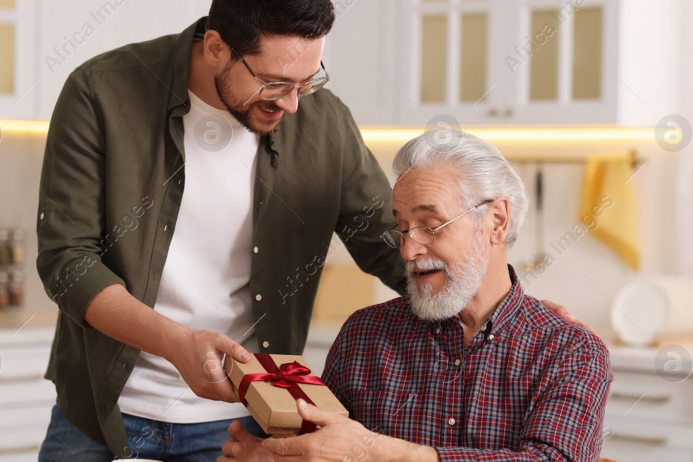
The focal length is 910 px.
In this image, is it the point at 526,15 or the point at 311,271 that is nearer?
the point at 311,271

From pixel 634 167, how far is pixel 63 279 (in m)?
2.46

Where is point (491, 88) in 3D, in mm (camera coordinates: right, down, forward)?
(535, -525, 3385)

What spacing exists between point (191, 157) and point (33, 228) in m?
2.43

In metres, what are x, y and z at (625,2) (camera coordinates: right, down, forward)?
(0.97, -0.80, 3.20)

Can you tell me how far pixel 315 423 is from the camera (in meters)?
1.33

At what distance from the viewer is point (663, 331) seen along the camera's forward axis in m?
3.05

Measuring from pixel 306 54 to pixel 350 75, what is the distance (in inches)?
79.5

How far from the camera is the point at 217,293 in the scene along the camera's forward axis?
71.0 inches

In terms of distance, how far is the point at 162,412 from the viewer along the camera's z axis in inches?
67.5

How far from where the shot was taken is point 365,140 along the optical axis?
3927 mm

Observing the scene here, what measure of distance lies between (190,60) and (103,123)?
0.22m

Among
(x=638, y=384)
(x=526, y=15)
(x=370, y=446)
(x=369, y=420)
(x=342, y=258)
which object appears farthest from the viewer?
(x=342, y=258)

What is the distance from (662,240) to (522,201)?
1.87m

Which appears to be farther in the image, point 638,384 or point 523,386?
point 638,384

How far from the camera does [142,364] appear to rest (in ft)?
5.77

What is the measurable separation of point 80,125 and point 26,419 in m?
1.85

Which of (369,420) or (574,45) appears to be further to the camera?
(574,45)

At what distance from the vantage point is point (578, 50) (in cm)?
327

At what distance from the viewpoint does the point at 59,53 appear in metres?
3.51

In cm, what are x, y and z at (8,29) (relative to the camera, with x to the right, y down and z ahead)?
(-127, -76, 342)

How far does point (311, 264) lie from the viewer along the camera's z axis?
1.92 meters

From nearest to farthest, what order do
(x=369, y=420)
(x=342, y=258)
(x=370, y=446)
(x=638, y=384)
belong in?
(x=370, y=446) < (x=369, y=420) < (x=638, y=384) < (x=342, y=258)
